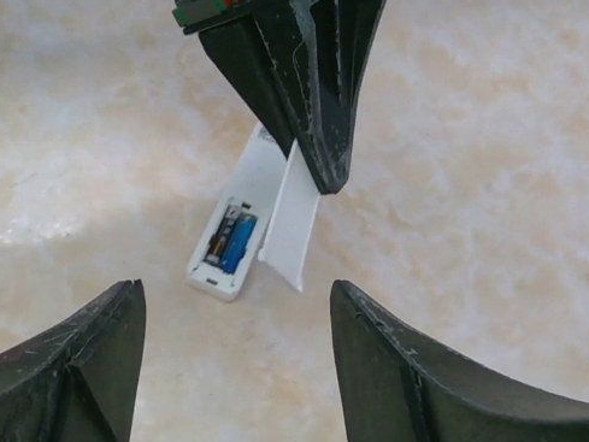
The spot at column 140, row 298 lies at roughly 13.6 cm from the camera.
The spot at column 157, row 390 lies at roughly 29.6 cm from the camera.
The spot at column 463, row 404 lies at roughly 7.0 cm from the camera.
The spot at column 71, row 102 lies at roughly 36.3 cm from the camera.
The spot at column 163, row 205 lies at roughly 34.8 cm from the camera.
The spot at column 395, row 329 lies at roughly 10.9 cm from the camera.
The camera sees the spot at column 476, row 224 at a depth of 41.2 cm.
